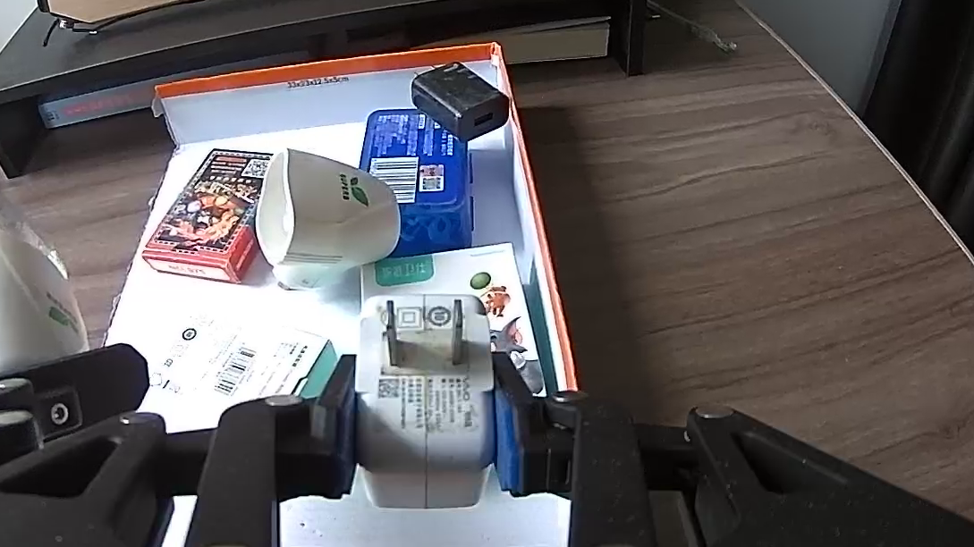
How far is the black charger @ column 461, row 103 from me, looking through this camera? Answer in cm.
approximately 34.6 centimeters
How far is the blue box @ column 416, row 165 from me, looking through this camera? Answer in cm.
approximately 34.5 centimeters
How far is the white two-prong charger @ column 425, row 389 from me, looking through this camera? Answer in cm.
approximately 11.5 centimeters
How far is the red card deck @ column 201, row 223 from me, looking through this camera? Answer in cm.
approximately 35.2 centimeters
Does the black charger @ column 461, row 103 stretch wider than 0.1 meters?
no
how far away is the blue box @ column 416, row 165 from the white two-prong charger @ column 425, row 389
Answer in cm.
approximately 23.6 centimeters
